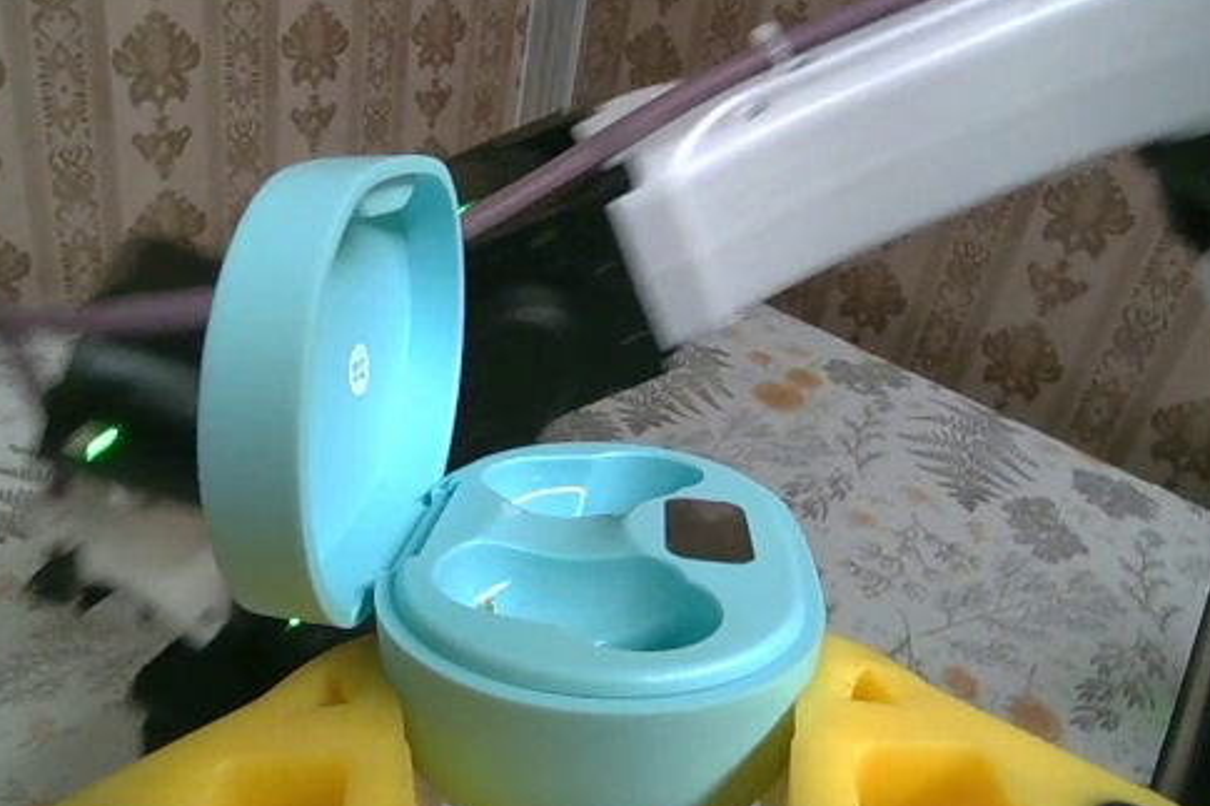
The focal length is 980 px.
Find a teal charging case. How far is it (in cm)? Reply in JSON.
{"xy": [602, 612], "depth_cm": 8.7}
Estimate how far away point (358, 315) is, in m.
0.100
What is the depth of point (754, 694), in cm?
7.2
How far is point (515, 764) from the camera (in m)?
0.072
